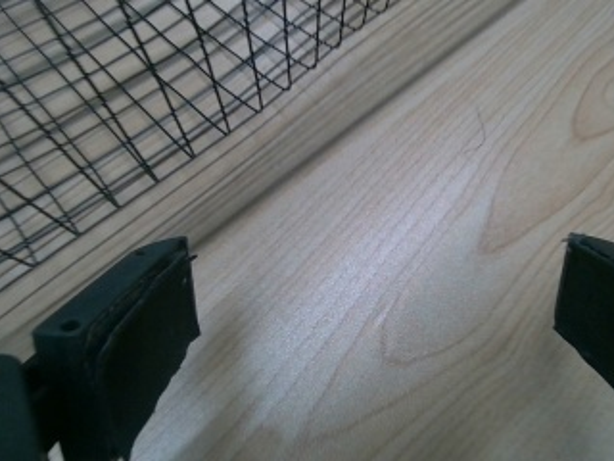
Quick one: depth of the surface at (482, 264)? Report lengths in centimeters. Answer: 12.4
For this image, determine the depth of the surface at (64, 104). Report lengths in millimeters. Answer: 163
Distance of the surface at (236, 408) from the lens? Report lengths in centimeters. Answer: 11.2
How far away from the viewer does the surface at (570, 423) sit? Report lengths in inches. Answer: 4.1
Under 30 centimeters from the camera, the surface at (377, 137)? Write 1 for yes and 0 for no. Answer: 1
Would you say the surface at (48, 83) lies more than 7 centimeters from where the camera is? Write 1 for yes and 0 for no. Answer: 1
